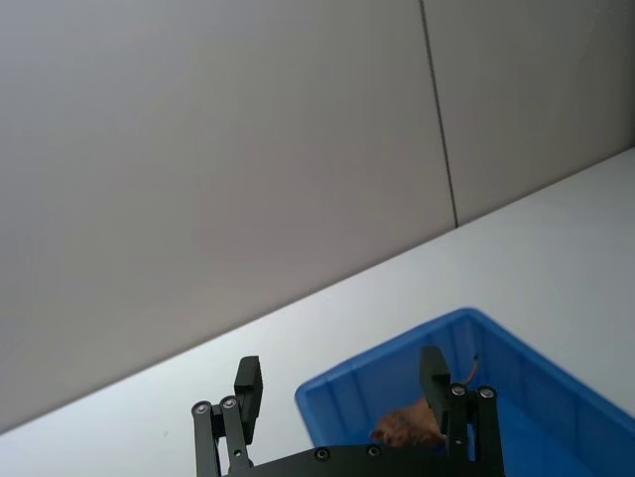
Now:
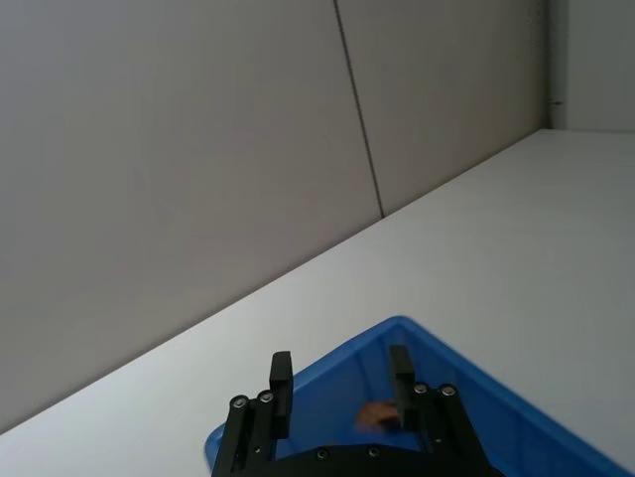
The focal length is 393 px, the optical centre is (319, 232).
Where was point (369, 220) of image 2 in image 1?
[443, 228]
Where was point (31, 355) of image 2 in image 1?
[150, 316]
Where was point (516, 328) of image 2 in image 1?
[587, 335]
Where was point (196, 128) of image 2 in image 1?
[294, 136]
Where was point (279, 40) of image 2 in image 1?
[371, 59]
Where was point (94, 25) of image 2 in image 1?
[222, 50]
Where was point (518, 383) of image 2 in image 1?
[584, 384]
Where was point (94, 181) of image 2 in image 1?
[210, 177]
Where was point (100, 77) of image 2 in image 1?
[222, 91]
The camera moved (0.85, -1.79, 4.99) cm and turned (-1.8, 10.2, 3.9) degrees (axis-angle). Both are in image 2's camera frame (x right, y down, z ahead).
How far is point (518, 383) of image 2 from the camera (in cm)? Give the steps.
Match in image 1: (584, 384)
Lens distortion: small
Corrected for the turn = (584, 384) rotated by (1.8, -10.2, -3.9) degrees = (498, 342)
Parallax in y = 342 − 383 = -41 px
Pixels from centre = 342 − 232 = 110 px
Depth = (focal length × move down − pixels from centre × move ahead) / parallax = (393 × (-1.79) − 110 × 4.99) / (-41) = (-703.47 − 548.9) / (-41) = -1252.37 / (-41) = 30.5 cm
